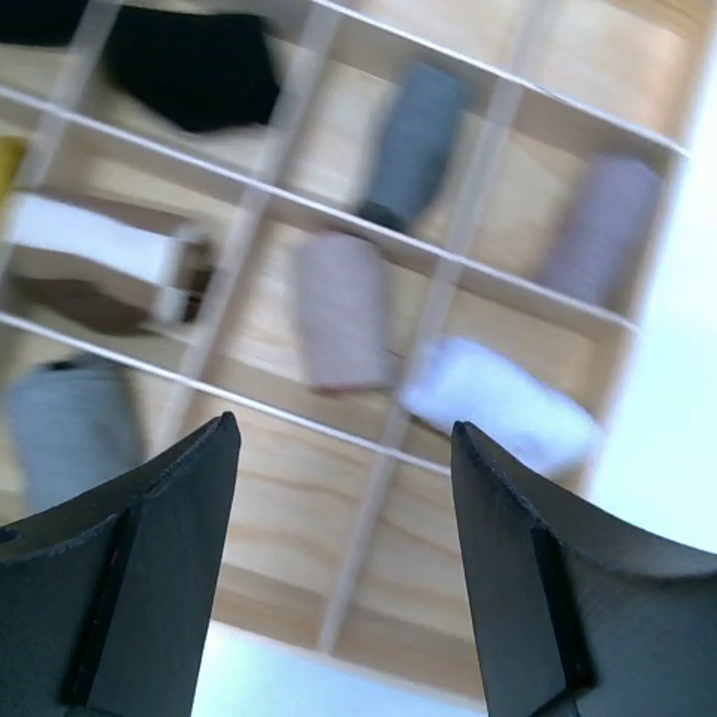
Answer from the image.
[request] Putting the grey roll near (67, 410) and the tightly grey sock near (417, 141) in a lunchbox without changing their sideways order in the image, on which side does the grey roll end up: right or left?
[reply] left
[request] If the aim is to nudge the grey roll so it ends up further from the tightly grey sock near (417, 141), should the gripper contact the grey roll on its right or left side from the camera's perspective?
[reply] right
[request] After giving the photo a quarter turn to the right, is the gripper below or above the white sock near (466, 381)?
[reply] above
